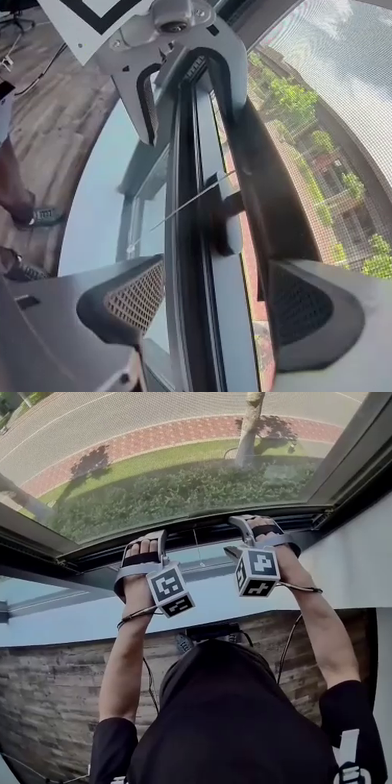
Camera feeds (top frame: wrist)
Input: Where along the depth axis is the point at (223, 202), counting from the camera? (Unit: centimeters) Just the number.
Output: 18.8
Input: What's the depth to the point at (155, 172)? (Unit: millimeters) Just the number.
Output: 798
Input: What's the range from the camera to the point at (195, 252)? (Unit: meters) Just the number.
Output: 0.188
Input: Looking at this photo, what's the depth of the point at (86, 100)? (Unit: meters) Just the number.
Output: 1.214
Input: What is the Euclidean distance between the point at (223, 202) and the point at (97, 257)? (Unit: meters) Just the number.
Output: 0.863
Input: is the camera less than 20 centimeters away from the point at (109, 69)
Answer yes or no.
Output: yes
